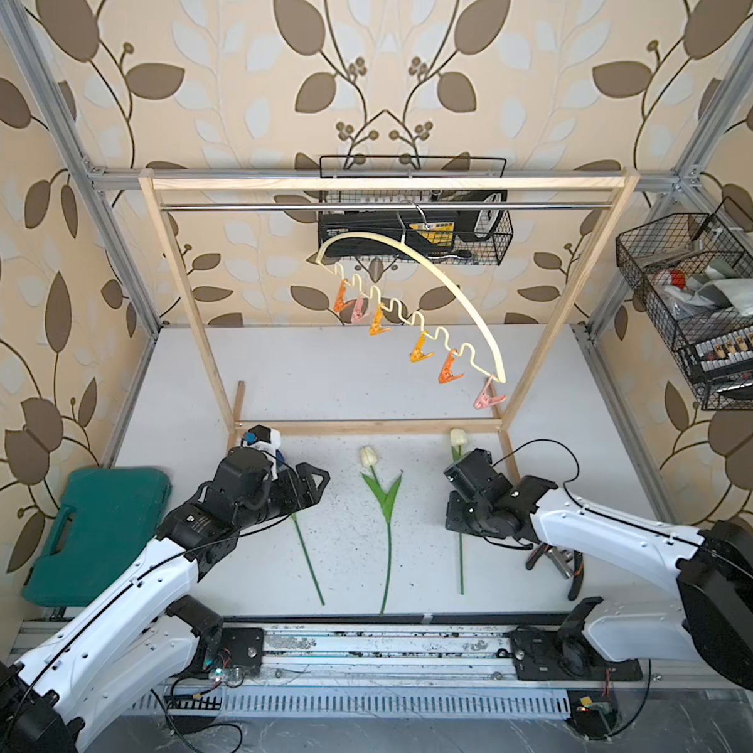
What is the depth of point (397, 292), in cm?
117.6
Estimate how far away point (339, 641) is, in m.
0.773
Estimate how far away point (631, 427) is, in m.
1.086
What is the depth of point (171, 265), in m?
0.649
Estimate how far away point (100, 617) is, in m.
0.468
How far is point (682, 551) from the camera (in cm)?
46.0
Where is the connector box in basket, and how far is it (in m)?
(713, 354), 0.709 m
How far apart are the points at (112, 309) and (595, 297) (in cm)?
118.9
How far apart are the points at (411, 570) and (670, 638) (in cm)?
41.5
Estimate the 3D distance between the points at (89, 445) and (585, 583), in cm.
101.0
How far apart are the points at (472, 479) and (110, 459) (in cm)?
80.6
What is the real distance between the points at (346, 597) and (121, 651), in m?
0.430
